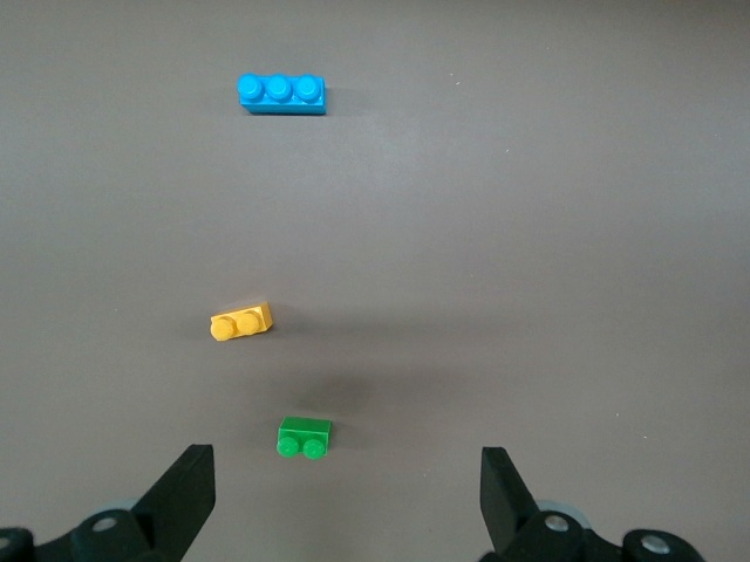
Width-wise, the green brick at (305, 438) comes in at 64 millimeters.
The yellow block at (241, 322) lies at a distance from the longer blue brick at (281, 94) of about 264 millimeters.
